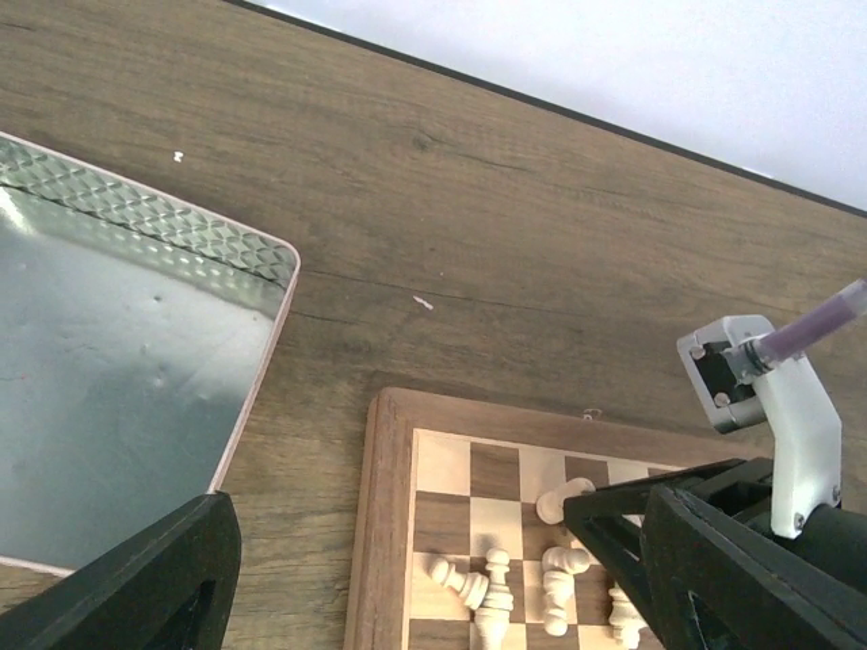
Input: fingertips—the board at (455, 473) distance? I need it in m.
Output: 0.196 m
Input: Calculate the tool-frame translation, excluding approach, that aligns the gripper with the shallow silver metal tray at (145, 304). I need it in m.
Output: Left by 0.161 m, then down by 0.037 m
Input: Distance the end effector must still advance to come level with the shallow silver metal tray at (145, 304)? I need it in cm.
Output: 19.5 cm
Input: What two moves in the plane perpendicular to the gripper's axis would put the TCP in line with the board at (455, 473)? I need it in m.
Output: Right by 0.008 m, then down by 0.119 m
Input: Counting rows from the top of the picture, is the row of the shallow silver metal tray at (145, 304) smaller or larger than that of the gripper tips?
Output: Smaller
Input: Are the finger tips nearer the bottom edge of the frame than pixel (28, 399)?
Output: Yes
